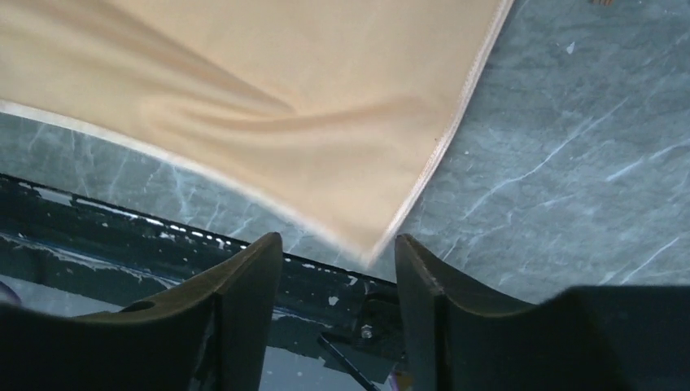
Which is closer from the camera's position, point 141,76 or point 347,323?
point 141,76

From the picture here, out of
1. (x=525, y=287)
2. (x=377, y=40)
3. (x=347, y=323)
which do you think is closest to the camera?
(x=377, y=40)

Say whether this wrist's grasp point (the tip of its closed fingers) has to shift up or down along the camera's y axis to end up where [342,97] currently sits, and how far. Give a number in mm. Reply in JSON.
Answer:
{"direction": "up", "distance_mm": 86}

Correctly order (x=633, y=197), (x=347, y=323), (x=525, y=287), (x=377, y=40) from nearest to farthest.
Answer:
1. (x=377, y=40)
2. (x=633, y=197)
3. (x=525, y=287)
4. (x=347, y=323)

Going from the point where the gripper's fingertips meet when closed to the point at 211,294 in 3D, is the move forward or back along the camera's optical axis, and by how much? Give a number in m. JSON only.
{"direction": "back", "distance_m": 0.067}

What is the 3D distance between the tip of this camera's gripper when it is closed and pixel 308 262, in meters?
0.173

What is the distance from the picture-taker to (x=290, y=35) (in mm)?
232

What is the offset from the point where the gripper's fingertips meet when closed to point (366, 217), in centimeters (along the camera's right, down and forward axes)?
(1.8, 0.1, 13.7)

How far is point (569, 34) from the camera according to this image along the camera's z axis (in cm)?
21.4

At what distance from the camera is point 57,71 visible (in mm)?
261

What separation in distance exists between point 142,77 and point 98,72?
0.034 metres

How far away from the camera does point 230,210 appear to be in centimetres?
29.8

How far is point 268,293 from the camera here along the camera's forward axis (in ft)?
0.422

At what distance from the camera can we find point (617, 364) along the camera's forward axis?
1.22 inches

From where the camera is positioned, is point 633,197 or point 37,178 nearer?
point 633,197

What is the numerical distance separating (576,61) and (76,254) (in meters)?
0.446

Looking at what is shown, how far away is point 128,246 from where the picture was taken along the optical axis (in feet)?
1.072

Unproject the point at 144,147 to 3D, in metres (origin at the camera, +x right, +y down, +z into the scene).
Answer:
(-0.166, -0.037, 0.281)

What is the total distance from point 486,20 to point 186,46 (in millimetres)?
200

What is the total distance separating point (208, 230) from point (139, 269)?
0.091 meters

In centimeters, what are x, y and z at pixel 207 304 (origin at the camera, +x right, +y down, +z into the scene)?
(-3.1, 2.4, 7.6)

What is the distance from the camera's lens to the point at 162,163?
28.6 centimetres

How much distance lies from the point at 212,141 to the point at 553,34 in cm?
24.5

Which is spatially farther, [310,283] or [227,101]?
[310,283]

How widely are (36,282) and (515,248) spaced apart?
0.465 m

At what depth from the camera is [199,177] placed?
28.7 centimetres

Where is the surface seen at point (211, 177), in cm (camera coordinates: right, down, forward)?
(-11.4, -1.4, 28.6)
